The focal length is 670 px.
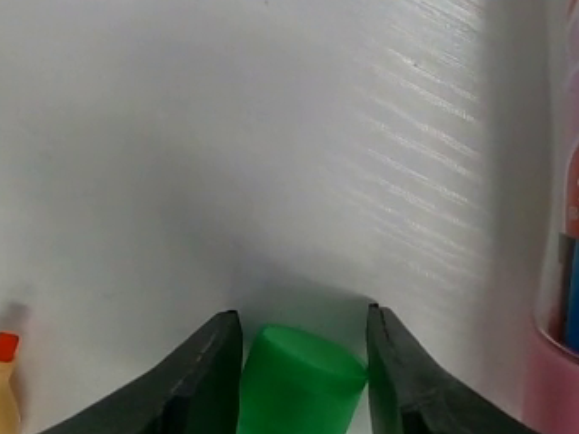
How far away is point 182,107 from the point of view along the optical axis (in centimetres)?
13.9

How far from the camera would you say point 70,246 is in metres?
0.147

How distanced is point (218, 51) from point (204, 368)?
2.51 inches

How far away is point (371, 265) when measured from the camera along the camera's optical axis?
5.68 inches

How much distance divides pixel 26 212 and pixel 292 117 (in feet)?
0.198

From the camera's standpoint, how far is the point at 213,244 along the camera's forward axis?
0.145m

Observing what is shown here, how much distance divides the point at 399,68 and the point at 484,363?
0.223 feet

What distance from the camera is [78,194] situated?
5.68 inches

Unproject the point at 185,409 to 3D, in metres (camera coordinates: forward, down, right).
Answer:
(0.090, 0.026, -0.014)

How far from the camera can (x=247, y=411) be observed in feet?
0.476

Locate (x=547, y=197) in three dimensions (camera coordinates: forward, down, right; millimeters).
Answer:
(138, -4, 54)

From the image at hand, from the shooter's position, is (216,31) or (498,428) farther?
(216,31)

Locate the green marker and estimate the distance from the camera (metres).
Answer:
(294, 419), 0.142 metres

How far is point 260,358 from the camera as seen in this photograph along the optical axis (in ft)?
0.470

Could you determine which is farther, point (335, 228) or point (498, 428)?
point (335, 228)

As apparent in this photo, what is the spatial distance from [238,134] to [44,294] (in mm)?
56

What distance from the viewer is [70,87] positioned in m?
0.139
